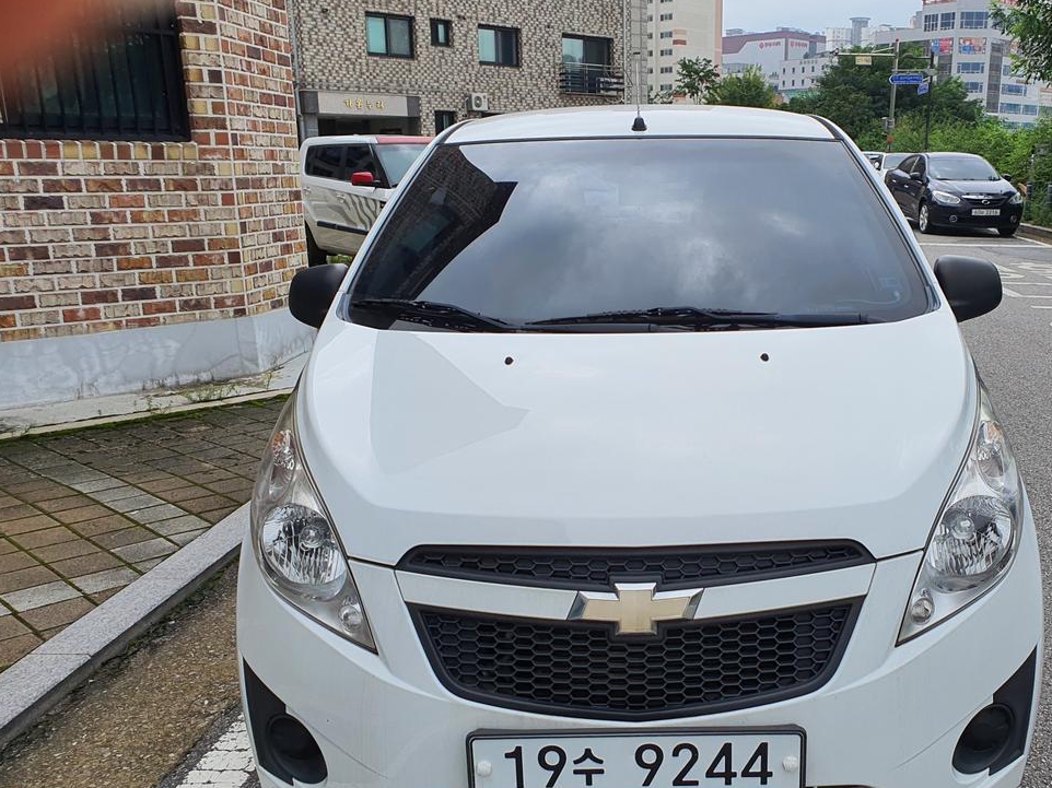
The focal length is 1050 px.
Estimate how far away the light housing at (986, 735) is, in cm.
183.9
